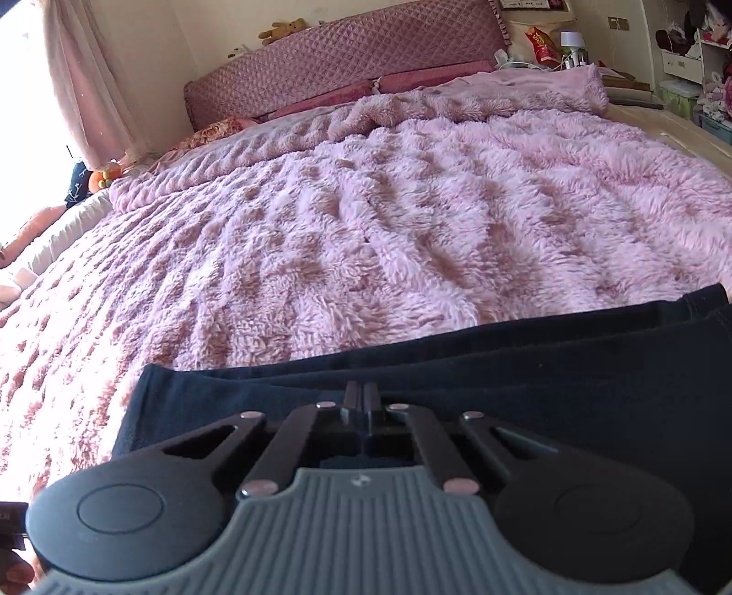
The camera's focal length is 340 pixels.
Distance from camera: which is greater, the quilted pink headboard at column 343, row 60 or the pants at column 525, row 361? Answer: quilted pink headboard
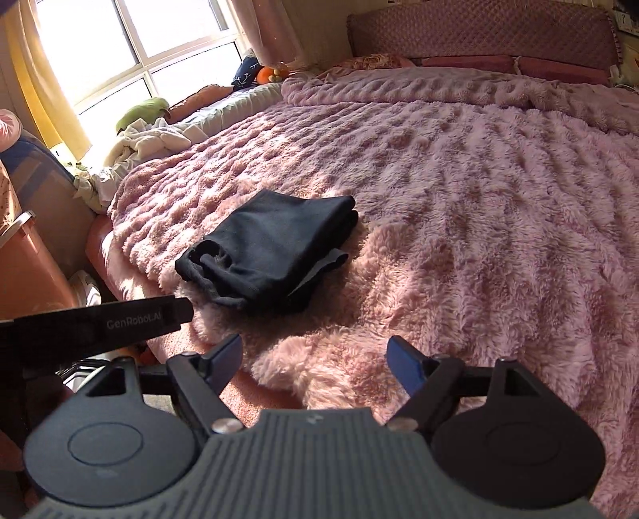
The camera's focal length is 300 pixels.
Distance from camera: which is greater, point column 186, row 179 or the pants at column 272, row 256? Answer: point column 186, row 179
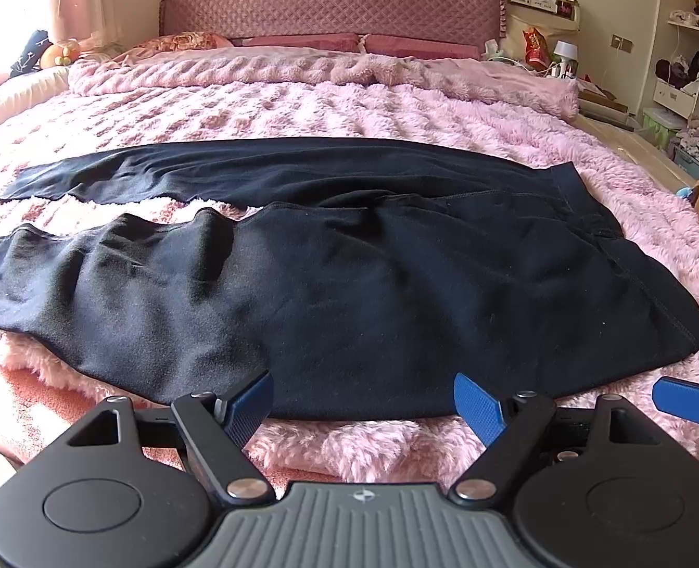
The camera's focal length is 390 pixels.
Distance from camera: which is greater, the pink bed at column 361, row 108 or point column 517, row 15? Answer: point column 517, row 15
